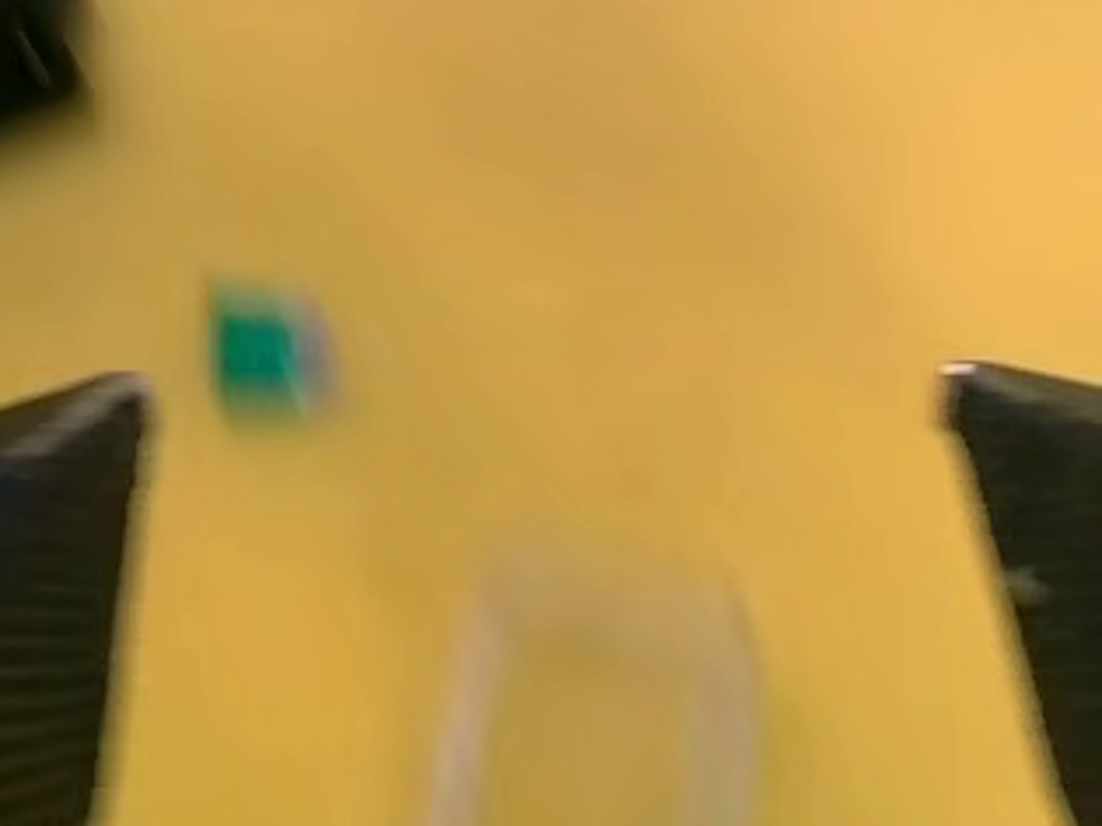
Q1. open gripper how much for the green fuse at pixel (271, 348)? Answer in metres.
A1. Approximately 0.016 m.

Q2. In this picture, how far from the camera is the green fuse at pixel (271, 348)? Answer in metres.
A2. Approximately 0.203 m.

